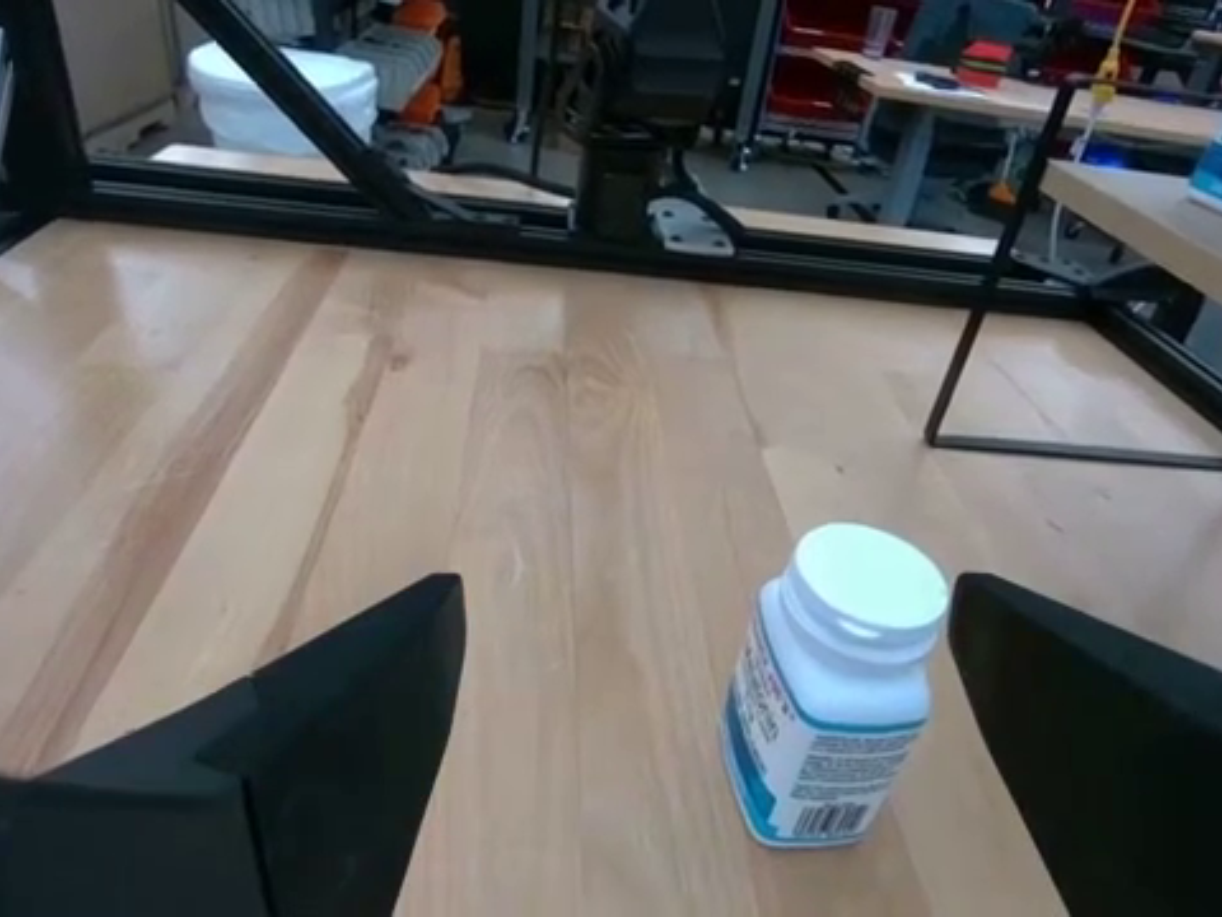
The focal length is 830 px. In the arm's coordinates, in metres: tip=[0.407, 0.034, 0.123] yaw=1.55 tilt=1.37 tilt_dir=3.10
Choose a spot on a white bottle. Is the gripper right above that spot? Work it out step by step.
White bottle: pixel (823, 714)
Where the gripper would land: below the picture
Gap right in the picture ≈ 0.046 m
Gap up in the picture ≈ 0.053 m
Picture right, in the arm's axes = (cos(yaw), sin(yaw)) = (cos(1.55), sin(1.55)) = (0.021, 1.000)
Picture up, in the arm's axes = (-sin(yaw), cos(yaw)) = (-1.000, 0.021)
Move = gap right × picture right + gap up × picture up = 0.046 × (0.021, 1.000) + 0.053 × (-1.000, 0.021) = (-0.052, 0.047) m
New position = tip + move = (0.407, 0.034) + (-0.052, 0.047) = (0.355, 0.081) m
Distance to move = √((-0.052)² + 0.047²) = 0.070 m
Lined up (within 0.02 m)? 0.070 ≥ 0.02, so no
